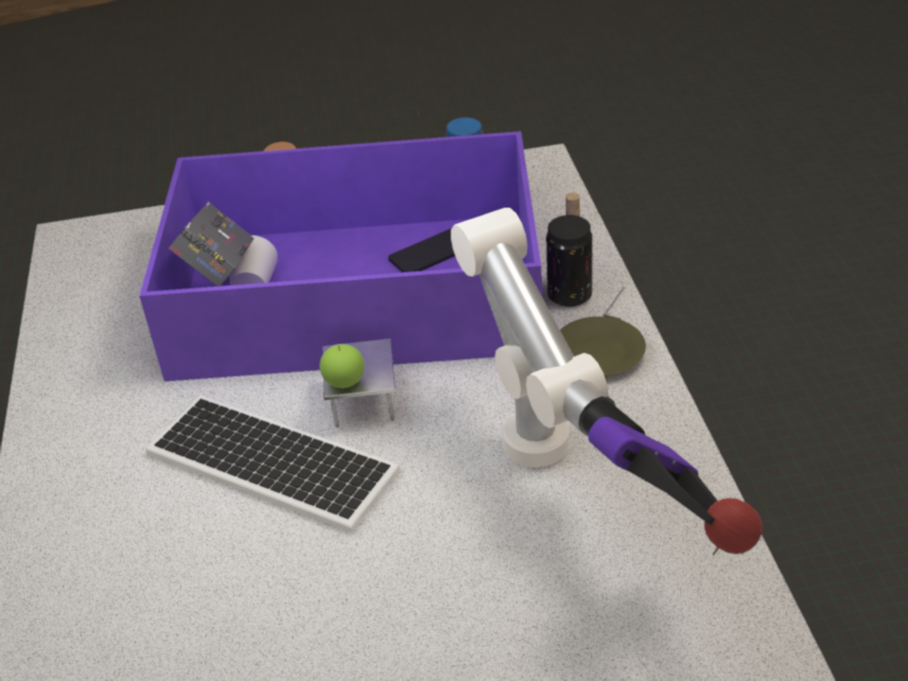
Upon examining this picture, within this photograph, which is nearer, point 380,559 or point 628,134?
point 380,559

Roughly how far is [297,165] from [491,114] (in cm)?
196.6

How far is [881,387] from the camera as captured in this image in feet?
9.374

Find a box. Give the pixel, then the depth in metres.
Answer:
[212, 244], 1.850 metres

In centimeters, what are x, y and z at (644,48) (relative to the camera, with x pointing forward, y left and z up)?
(429.1, -67.5, 103.3)

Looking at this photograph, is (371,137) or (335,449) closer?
(335,449)

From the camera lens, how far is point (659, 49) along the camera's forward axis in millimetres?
4277

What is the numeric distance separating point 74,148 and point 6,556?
2.620 m

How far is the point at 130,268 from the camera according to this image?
2.163 metres

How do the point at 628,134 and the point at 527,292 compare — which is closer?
the point at 527,292

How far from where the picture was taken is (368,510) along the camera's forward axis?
1.664 metres

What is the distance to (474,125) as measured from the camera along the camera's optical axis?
2241 millimetres

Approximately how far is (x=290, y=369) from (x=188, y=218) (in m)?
0.397

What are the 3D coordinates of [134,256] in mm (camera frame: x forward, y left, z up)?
(2190, 577, 151)

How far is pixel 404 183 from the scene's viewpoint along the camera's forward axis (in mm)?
2153

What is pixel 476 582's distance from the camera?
1.559m

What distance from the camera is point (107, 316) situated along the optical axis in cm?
205.6

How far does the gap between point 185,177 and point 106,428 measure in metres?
0.513

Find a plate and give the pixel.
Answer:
(605,342)
